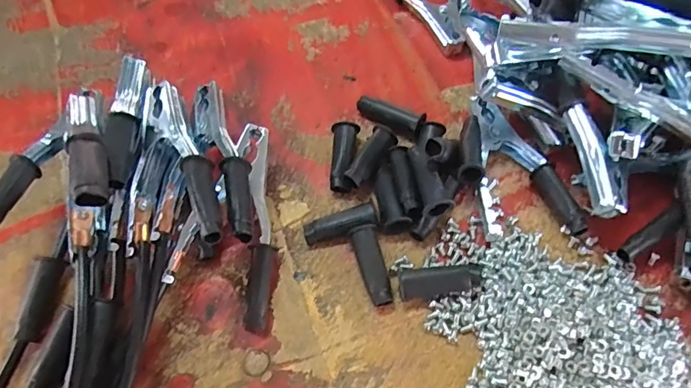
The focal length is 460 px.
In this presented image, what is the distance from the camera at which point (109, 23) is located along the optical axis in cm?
49.5

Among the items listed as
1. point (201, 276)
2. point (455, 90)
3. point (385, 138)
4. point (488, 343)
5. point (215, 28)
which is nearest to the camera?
point (488, 343)

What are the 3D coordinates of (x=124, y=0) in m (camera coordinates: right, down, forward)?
(-0.247, -0.217, 0.517)

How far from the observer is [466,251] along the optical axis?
366mm

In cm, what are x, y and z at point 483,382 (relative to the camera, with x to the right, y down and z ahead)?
(9.6, 13.1, 31.9)

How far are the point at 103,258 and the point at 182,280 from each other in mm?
59

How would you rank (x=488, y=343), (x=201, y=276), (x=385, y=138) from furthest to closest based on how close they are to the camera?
(x=385, y=138)
(x=201, y=276)
(x=488, y=343)

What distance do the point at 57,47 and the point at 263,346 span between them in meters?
0.382

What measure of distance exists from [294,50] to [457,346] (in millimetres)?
323

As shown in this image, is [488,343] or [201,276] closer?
[488,343]

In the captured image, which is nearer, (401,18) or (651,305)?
(651,305)

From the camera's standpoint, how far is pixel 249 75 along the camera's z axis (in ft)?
1.488

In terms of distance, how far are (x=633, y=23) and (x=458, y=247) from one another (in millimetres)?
207

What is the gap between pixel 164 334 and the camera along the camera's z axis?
0.342 meters

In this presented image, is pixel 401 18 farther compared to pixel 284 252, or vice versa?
pixel 401 18

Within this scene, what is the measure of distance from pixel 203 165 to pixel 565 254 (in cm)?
28.8

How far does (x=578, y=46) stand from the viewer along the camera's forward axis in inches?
13.31

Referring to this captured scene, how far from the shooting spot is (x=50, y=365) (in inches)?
12.56

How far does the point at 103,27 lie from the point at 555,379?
537 millimetres

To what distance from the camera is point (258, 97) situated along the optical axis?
446 mm

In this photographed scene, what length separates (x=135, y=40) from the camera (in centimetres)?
48.4

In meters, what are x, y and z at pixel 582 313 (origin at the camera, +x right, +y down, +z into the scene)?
(0.166, 0.084, 0.322)

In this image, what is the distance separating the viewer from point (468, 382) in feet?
1.057
